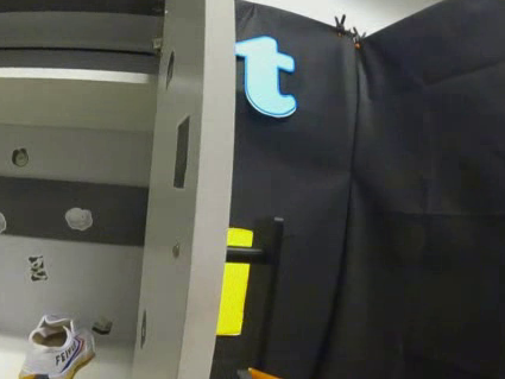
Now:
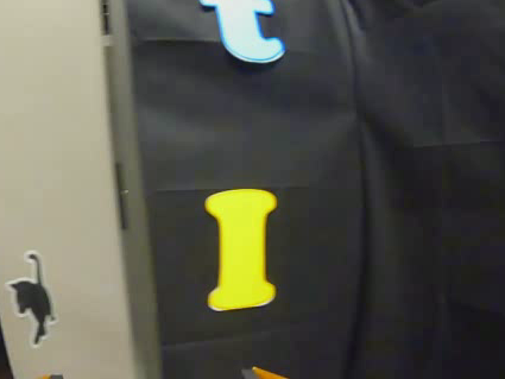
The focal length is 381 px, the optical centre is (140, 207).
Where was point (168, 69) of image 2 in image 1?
hidden
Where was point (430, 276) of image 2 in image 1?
[394, 326]
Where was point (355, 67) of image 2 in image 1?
[358, 131]
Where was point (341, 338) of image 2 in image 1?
[303, 372]
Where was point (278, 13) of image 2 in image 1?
[298, 72]
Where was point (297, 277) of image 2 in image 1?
[273, 314]
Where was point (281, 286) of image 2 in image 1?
[257, 321]
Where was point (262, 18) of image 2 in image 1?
[282, 74]
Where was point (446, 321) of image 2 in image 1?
[403, 367]
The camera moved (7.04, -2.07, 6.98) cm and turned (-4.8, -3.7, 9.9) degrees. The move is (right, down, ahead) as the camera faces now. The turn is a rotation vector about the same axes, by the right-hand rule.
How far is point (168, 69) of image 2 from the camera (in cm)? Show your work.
Match in image 1: hidden, so can't triangulate
Depth: about 86.3 cm
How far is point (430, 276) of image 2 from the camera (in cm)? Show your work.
Match in image 1: (394, 326)
Lens distortion: too large to triangulate
Depth: about 67.7 cm
